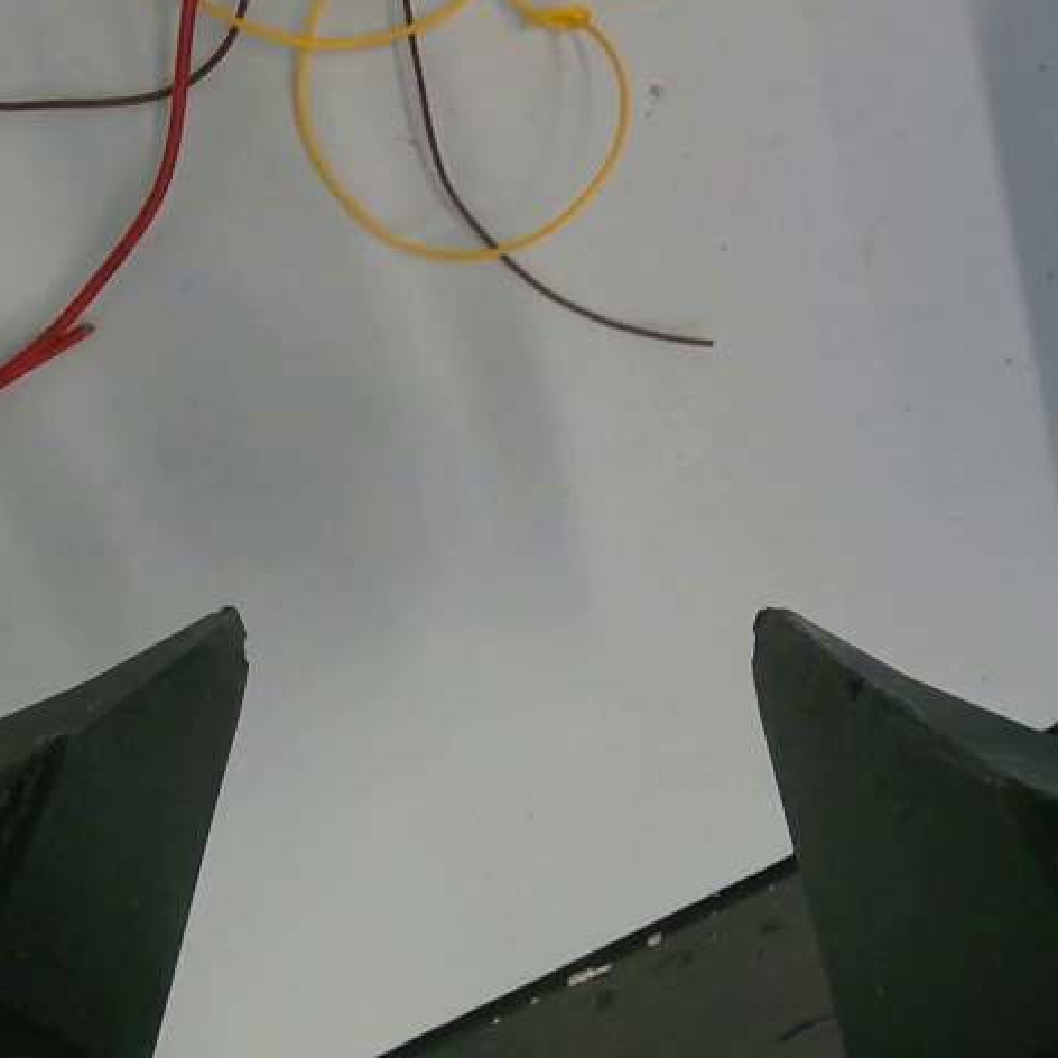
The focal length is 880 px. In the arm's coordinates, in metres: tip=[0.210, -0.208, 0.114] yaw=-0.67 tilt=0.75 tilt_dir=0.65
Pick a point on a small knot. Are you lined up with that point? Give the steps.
Small knot: pixel (570, 16)
Where the gripper would land if lowered vertically: (416, 533)
Error right in the image ≈ 0.041 m
Error up in the image ≈ 0.136 m
Image right, in the arm's axes = (cos(yaw), sin(yaw)) = (cos(-0.67), sin(-0.67)) = (0.784, -0.621)
Image up, in the arm's axes = (-sin(yaw), cos(yaw)) = (0.621, 0.784)
Move = error right * image right + error up * image up = 0.041 * (0.784, -0.621) + 0.136 * (0.621, 0.784) = (0.117, 0.081) m
Goal = tip + move = (0.210, -0.208) + (0.117, 0.081) = (0.327, -0.127) m
Distance to move = sqrt(0.117^2 + 0.081^2) = 0.142 m
Lined up (within 0.02 m)? 0.142 >= 0.02, so no
